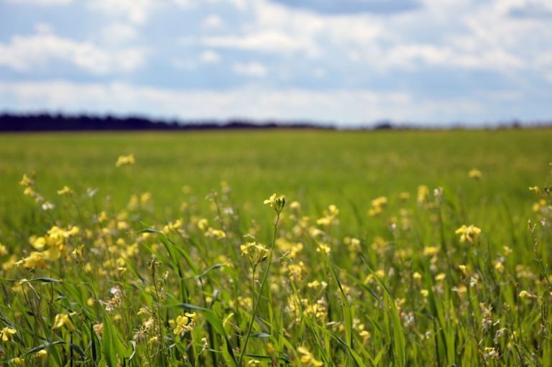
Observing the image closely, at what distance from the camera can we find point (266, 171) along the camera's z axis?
18.3 m

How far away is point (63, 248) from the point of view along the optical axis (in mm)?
1354

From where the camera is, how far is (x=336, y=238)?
5.10 metres

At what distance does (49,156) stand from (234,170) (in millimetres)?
16185

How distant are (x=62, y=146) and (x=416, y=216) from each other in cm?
3830

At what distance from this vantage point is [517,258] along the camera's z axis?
14.6ft

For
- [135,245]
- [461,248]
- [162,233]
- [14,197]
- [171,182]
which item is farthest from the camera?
[171,182]

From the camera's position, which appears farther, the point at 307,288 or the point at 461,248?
the point at 461,248

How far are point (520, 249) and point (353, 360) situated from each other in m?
3.14

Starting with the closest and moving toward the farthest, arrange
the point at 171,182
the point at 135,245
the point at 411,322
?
1. the point at 411,322
2. the point at 135,245
3. the point at 171,182

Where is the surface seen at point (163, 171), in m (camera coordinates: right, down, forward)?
(-4.39, -0.48, 19.31)

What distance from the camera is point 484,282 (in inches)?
108

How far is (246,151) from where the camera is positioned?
3331cm

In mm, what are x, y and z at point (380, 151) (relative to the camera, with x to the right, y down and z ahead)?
(6492, -1963, 30734)

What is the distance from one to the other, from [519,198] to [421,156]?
1612 cm

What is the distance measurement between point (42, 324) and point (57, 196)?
9.85 meters

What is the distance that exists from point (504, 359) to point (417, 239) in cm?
119

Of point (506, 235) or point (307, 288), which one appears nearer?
point (307, 288)

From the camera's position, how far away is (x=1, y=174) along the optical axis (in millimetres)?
17078

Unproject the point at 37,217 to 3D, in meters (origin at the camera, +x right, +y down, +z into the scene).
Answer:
(-2.94, 0.42, 6.09)

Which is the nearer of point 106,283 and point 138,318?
point 138,318

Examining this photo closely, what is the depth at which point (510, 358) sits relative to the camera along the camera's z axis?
239 cm

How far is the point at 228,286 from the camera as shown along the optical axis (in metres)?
3.35
